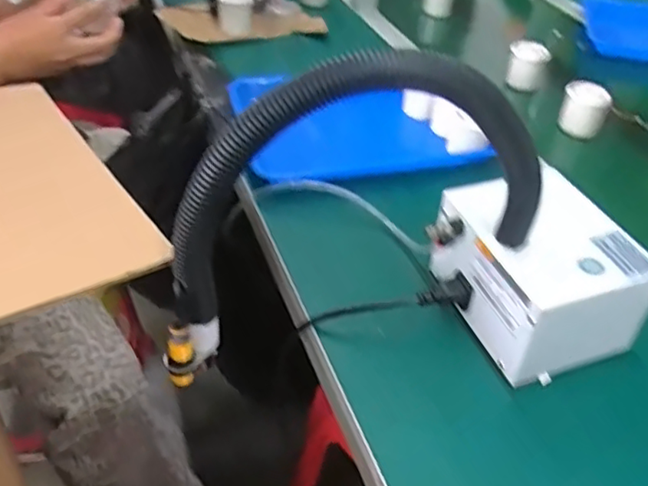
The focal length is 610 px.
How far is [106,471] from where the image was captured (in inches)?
33.21

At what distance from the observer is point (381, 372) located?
22.21 inches

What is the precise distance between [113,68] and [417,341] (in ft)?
3.493

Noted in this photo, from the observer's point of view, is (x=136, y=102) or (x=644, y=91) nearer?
(x=644, y=91)

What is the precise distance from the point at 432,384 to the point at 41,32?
56.5 cm

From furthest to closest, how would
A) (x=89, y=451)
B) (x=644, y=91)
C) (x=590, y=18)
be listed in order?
(x=590, y=18), (x=644, y=91), (x=89, y=451)

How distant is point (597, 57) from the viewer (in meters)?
1.093

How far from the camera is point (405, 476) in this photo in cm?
54.6

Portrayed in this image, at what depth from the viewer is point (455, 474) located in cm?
53.6

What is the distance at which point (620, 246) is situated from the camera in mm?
524

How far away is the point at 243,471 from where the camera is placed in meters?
1.107

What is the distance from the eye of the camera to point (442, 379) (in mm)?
556

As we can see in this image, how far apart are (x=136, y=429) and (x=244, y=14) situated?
2.216 feet

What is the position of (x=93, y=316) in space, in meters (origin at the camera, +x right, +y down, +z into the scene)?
(-0.318, 0.102, 0.855)

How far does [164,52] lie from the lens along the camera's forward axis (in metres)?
1.340

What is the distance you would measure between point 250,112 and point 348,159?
545mm

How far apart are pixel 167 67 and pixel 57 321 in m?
0.755

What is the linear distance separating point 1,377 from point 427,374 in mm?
597

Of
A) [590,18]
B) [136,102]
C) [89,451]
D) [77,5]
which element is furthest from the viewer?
[136,102]

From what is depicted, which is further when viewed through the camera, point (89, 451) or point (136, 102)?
point (136, 102)

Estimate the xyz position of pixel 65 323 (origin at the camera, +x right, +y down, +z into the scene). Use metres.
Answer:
(-0.342, 0.106, 0.823)

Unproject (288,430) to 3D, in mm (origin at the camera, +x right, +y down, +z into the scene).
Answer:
(-63, 338, 1110)

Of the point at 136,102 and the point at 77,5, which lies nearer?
the point at 77,5
